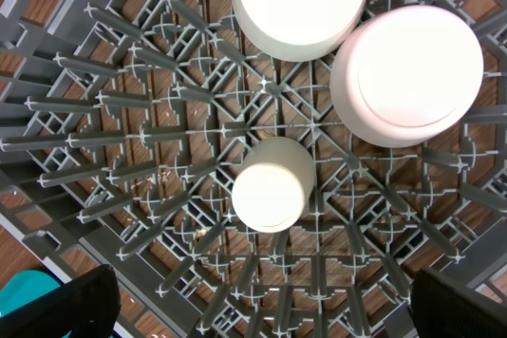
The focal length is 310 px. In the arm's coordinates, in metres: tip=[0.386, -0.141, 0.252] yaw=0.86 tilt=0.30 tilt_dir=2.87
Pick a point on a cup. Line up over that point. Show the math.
Cup: at (406, 74)
Going straight down, the gripper lands at: (289, 186)
Error right in the image ≈ 0.084 m
Error up in the image ≈ 0.084 m
Image right, in the arm's axes = (cos(yaw), sin(yaw)) = (cos(0.86), sin(0.86)) = (0.652, 0.758)
Image up, in the arm's axes = (-sin(yaw), cos(yaw)) = (-0.758, 0.652)
Move = error right × image right + error up × image up = 0.084 × (0.652, 0.758) + 0.084 × (-0.758, 0.652) = (-0.009, 0.118) m
Goal = tip + move = (0.386, -0.141) + (-0.009, 0.118) = (0.377, -0.023) m
Distance to move = √((-0.009)² + 0.118²) = 0.118 m
Lined up before the move (within 0.02 m)? 0.118 ≥ 0.02, so no
